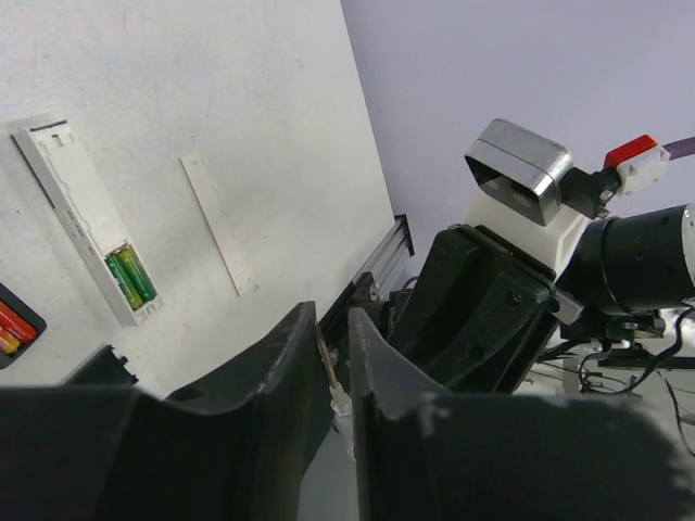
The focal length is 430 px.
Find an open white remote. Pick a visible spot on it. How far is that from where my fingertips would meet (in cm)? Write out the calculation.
Where the fingertips would meet: at (330, 314), depth ≈ 14.9 cm
Open white remote: at (76, 206), depth ≈ 28.2 cm
Forward = object depth - fingertip depth = 28.2 - 14.9 = 13.3 cm
Right of the fingertips ≈ -17.4 cm
Down from the fingertips ≈ -5.6 cm
Straight-line distance = √(forward² + right² + down²) = √(13.3² + (-17.4)² + (-5.6)²) = 22.6 cm
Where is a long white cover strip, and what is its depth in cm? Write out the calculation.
Position in the image: (216, 223)
Edges: (190, 154), (248, 290)
Apparent size = √((248 - 190)² + (290 - 154)²) = 148 px
Physical size ≈ 14.9 cm
Depth = focal length × physical size / apparent size = 430 × 14.9 / 148 = 43.3 cm
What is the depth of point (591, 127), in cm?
65.8
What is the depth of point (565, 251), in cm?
20.8
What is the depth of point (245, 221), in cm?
46.3
